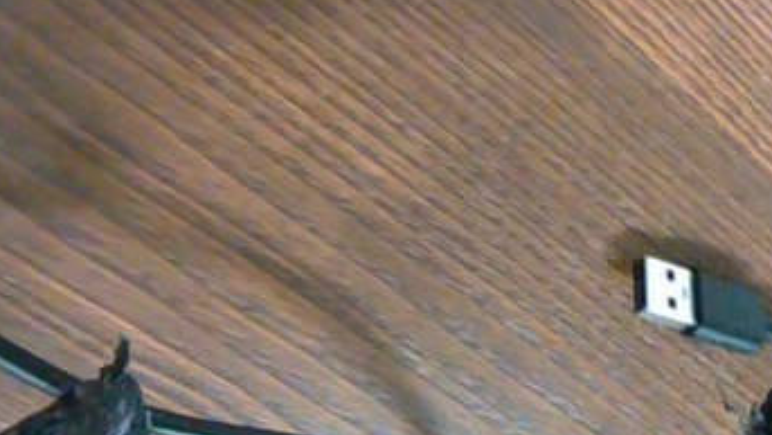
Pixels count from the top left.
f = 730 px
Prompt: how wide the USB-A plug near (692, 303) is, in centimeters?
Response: 1.2 cm.

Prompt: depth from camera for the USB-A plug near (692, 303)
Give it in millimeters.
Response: 152 mm.

